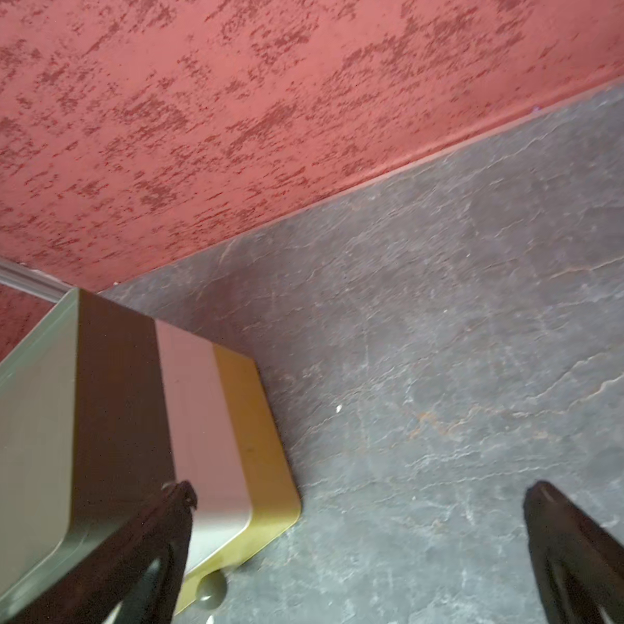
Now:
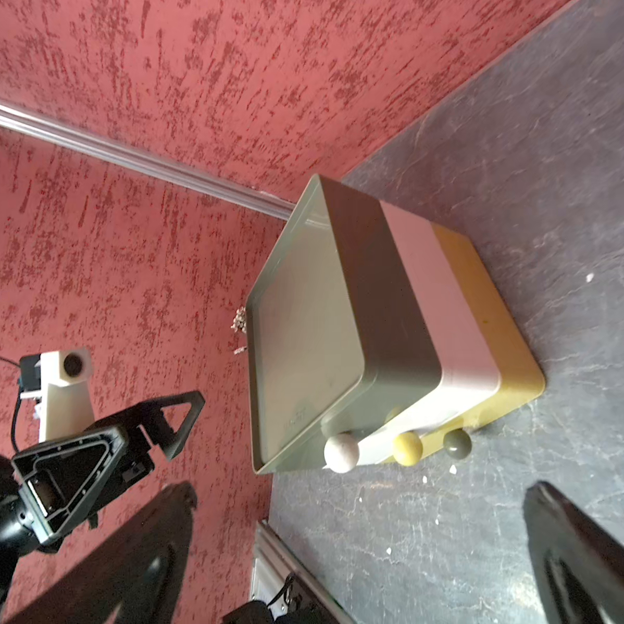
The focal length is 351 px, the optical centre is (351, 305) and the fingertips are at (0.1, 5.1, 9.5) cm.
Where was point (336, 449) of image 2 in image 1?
out of view
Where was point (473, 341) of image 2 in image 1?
[229, 475]
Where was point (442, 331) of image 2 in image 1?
[193, 468]
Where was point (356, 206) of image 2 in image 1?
[121, 327]
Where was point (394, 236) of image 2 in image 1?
[161, 360]
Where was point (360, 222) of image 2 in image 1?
[118, 348]
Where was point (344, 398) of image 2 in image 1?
[40, 567]
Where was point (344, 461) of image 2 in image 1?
out of view
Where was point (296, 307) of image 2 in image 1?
[14, 438]
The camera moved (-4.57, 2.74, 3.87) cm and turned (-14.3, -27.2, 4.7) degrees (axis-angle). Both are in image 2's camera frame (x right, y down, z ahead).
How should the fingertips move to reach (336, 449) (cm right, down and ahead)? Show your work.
In image 1: out of view, so can't triangulate
Depth by eye ≈ 27.3 cm
Right of the camera ≈ -1.2 cm
Down from the camera ≈ 10.5 cm
Offset = (right, down, depth) - fingertips = (-1.2, 10.5, 27.3) - (0.1, 5.1, 9.5) = (-1.3, 5.4, 17.8) cm
If I closed now, would that point be between the fingertips? no
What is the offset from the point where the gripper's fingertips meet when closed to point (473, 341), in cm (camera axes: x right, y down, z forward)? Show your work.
In image 1: (229, 475)
Lens distortion: small
Corrected for the turn = (229, 475) rotated by (14.3, 27.2, -4.7) degrees = (413, 373)
Disparity in x = 413 - 473 = -60 px
Pixels from centre = 413 - 351 = 62 px
Depth = (focal length * move right - pixels from centre * move ahead) / disparity = (351 * (-4.57) - 62 * 3.87) / (-60) = (-1604.07 - 239.94) / (-60) = -1844.01 / (-60) = 30.7 cm
Right of the camera ≈ 10.6 cm
Down from the camera ≈ 3.0 cm
Offset = (right, down, depth) - fingertips = (10.6, 3.0, 30.7) - (0.1, 5.1, 9.5) = (10.5, -2.1, 21.2) cm
If I closed now, would that point be between the fingertips? no
